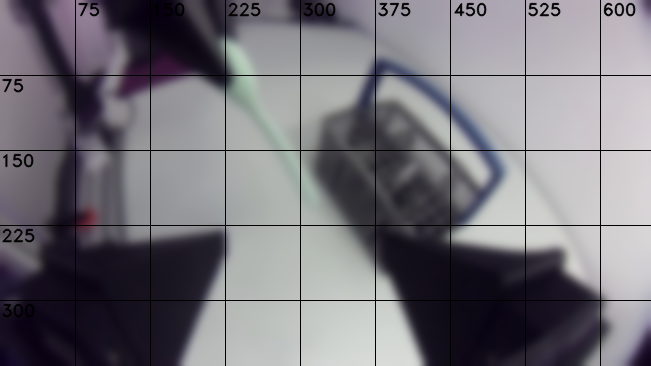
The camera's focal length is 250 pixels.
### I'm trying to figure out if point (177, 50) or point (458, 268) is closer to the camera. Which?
Point (458, 268).

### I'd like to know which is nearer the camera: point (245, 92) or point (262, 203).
Point (245, 92).

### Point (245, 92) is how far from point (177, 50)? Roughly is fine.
42 mm.

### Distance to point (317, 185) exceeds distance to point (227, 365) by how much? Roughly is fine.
181 mm.

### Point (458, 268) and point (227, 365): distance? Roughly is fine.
311 mm.

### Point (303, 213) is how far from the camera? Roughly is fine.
379 mm.

